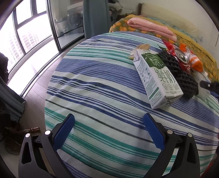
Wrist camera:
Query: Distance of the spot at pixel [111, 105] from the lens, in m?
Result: About 0.123 meters.
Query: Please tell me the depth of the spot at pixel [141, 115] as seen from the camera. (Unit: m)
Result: About 0.113 meters.
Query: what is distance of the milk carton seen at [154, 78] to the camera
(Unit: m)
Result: About 0.108 meters.
